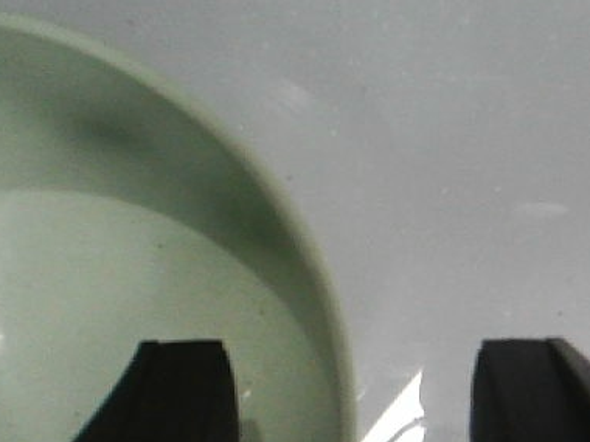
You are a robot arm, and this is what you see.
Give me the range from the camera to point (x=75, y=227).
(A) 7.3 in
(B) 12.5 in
(A)

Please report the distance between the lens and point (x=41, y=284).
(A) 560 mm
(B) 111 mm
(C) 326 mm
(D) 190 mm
(D)

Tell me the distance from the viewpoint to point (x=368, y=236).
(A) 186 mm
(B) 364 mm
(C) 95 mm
(A)

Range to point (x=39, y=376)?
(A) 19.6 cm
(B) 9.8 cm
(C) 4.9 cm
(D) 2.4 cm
(A)

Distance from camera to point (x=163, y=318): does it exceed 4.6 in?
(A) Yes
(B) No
(A)

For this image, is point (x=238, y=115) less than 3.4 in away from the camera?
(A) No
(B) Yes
(A)

